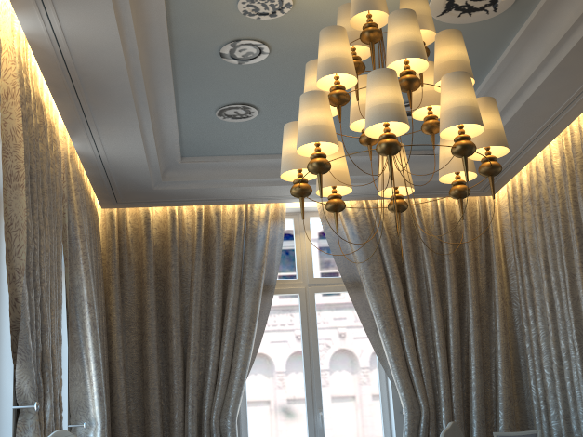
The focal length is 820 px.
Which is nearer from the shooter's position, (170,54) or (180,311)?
(170,54)

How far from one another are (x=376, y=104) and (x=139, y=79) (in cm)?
287

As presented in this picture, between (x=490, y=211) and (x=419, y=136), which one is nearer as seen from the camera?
(x=419, y=136)

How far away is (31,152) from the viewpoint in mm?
6317

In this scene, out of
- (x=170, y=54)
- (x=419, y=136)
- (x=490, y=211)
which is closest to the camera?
(x=170, y=54)

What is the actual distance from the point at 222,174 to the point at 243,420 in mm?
3013

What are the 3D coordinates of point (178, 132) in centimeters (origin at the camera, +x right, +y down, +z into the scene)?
(-117, -88, 849)

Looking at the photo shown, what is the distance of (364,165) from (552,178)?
82.4 inches

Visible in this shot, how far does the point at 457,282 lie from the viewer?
10464mm

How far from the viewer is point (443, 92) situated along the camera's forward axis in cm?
492

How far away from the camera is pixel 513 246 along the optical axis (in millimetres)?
10193

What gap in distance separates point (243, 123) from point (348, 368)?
30.5 ft

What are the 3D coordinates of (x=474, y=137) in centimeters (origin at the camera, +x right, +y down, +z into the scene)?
(114, -51, 524)

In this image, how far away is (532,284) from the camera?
31.6 feet

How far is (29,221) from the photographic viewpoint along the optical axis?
6095 millimetres

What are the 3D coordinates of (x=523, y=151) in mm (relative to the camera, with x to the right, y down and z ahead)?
(2513, -728, 9109)

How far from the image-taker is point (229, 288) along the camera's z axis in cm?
995

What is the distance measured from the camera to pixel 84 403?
8344mm

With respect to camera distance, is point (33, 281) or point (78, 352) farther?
point (78, 352)

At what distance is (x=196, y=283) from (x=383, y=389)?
2.68 m

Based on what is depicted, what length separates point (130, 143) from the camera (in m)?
8.14

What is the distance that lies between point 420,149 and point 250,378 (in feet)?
27.2

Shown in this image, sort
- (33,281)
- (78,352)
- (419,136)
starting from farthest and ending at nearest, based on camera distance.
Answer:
1. (419,136)
2. (78,352)
3. (33,281)
